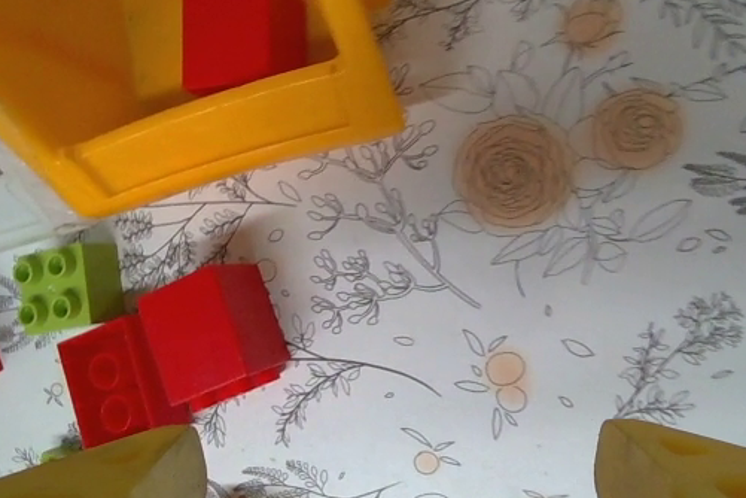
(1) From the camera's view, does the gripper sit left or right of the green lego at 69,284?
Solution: Right.
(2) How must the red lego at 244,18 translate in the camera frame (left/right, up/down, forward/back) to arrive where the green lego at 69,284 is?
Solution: Left: 3.0in, down: 3.5in and forward: 1.3in.
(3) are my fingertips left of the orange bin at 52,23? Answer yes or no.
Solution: No.
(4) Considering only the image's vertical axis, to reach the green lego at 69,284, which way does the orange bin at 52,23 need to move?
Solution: Down.
